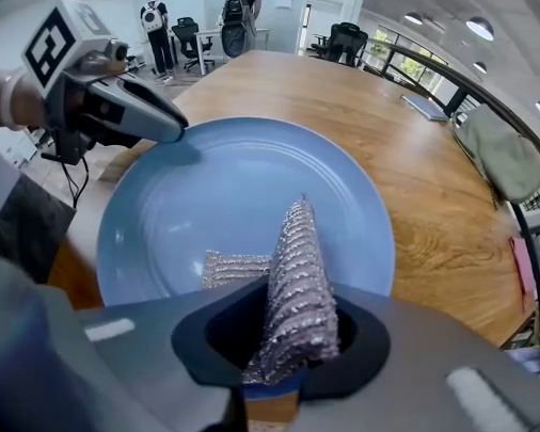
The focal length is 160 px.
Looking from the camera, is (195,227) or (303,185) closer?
(195,227)

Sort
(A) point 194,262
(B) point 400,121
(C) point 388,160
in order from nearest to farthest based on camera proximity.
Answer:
(A) point 194,262 → (C) point 388,160 → (B) point 400,121

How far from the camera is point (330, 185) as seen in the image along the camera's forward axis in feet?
0.53

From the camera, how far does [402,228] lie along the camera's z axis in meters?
0.15

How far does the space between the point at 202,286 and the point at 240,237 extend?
5.3cm

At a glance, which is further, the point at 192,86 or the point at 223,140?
the point at 192,86

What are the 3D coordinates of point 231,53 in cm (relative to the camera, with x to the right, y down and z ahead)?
(-51.6, -191.8, 136.1)

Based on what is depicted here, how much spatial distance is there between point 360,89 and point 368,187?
44.7 centimetres

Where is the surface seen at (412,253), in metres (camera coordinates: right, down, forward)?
(0.155, 0.045, 0.139)

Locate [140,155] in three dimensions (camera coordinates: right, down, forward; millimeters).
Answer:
(-183, -80, 183)

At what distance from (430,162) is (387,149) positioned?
11.2cm

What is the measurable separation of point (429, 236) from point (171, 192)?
305 mm

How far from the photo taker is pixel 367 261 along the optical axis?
117mm

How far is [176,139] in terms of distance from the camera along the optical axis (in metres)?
0.15

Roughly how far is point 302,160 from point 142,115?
17.1 centimetres

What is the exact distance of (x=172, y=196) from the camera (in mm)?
152

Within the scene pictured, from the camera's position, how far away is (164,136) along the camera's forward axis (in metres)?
0.14

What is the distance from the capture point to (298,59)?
1.530 ft

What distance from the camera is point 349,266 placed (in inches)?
4.88

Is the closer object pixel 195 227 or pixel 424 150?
pixel 195 227

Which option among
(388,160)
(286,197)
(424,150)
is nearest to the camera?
(286,197)

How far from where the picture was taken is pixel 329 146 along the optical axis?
0.529 feet

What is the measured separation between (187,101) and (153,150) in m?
0.19
